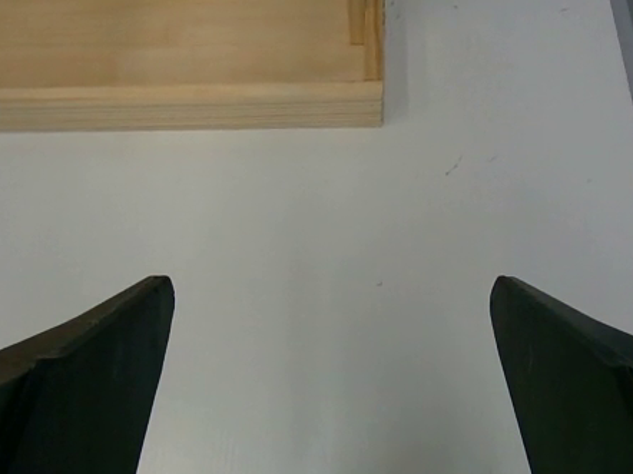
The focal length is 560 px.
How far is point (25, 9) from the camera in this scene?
2.042 feet

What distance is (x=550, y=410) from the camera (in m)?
0.110

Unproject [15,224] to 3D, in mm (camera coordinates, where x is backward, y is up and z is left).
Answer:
(-528, 12, 280)

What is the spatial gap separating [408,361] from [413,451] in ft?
0.219

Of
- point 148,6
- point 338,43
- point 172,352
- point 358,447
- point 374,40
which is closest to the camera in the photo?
point 358,447

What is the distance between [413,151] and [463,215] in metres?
0.078

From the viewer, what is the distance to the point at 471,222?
1.594 ft

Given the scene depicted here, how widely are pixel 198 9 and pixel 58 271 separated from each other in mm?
309

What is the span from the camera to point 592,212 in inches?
18.85

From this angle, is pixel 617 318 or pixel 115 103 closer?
pixel 617 318

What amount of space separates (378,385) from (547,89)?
32.5cm

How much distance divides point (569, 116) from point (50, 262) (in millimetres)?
496

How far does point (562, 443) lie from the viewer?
0.105 m

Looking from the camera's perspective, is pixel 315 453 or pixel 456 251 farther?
pixel 456 251

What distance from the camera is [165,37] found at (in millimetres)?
588

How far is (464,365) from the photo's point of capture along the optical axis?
441mm

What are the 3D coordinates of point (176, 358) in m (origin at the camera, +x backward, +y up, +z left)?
(-0.465, -0.099, 0.114)

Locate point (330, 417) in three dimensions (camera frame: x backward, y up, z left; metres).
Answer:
(-0.437, -0.139, -0.011)

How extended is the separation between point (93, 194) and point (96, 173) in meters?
0.021

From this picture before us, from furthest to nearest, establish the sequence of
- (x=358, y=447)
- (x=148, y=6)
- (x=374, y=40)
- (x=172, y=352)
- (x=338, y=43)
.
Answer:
(x=148, y=6) > (x=338, y=43) > (x=374, y=40) > (x=172, y=352) > (x=358, y=447)

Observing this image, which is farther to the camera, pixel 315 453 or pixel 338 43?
pixel 338 43

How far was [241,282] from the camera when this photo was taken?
48.5 cm

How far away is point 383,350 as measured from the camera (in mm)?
452
